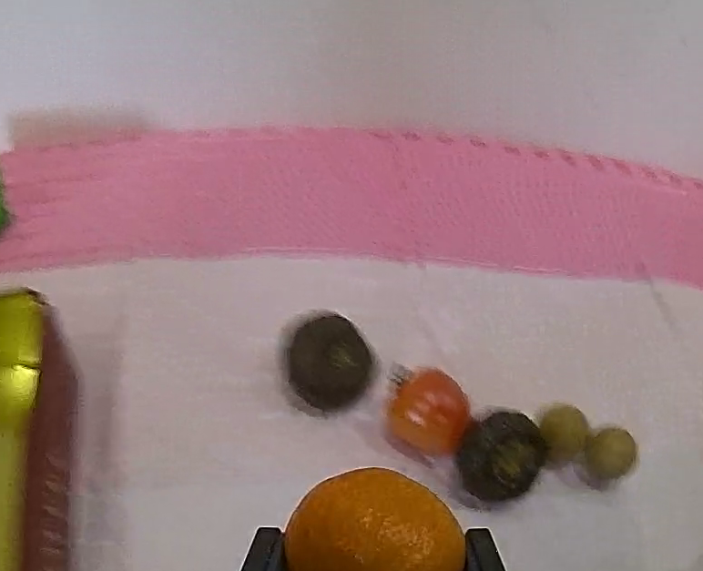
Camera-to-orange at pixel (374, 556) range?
0.094 m
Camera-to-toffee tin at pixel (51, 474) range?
0.170 m
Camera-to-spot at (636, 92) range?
0.390 m
